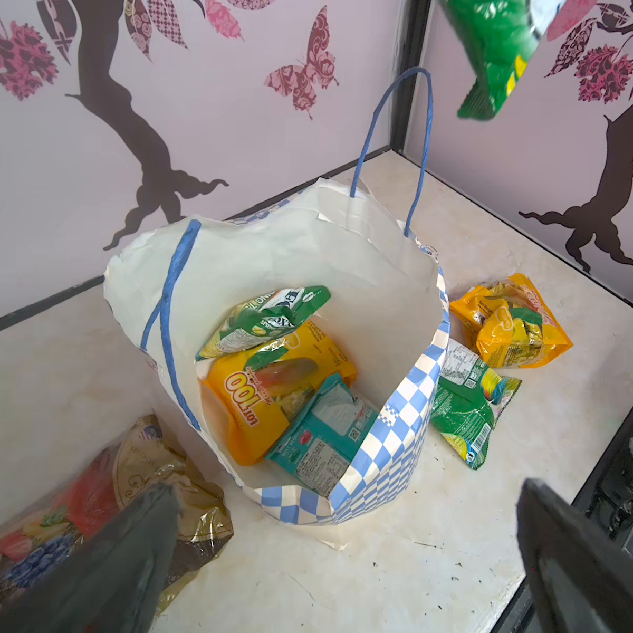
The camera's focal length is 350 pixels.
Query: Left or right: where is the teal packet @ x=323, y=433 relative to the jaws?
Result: left
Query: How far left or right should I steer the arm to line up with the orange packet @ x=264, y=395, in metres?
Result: left: 0.099 m
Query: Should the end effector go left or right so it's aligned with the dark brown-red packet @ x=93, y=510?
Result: left
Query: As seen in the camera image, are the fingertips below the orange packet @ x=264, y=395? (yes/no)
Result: yes
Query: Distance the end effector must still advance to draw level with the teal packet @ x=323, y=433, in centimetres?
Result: 27.1 cm
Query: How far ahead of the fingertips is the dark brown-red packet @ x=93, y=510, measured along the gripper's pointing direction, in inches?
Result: 6.6 in
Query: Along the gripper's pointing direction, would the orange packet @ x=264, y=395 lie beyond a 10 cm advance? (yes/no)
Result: yes
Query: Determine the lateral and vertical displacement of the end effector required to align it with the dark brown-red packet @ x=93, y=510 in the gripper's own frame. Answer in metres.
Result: left: 0.248 m, then down: 0.246 m
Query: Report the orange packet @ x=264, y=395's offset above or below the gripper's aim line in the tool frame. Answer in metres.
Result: down: 0.219 m
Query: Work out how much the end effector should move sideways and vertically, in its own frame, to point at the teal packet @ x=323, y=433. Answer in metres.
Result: left: 0.022 m, then down: 0.255 m
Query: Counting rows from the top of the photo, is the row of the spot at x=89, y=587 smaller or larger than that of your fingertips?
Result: larger
